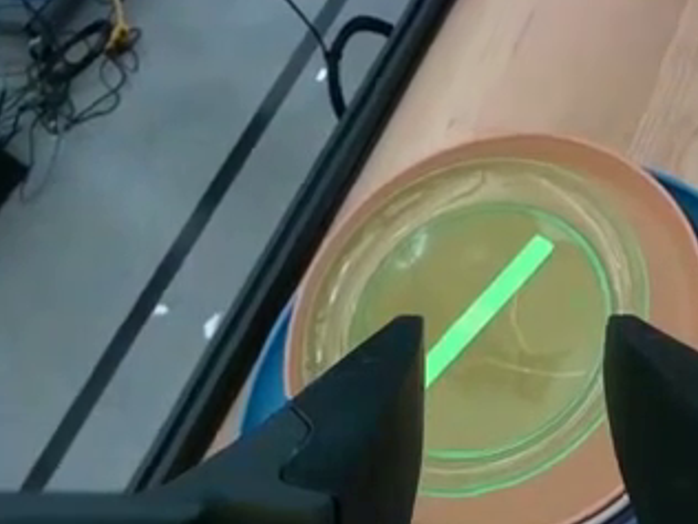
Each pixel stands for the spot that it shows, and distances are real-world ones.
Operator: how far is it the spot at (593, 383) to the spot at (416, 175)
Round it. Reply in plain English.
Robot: Looks like 14 cm.
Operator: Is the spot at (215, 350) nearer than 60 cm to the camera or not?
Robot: Yep
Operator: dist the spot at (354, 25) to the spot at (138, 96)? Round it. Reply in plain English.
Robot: Looks like 100 cm.
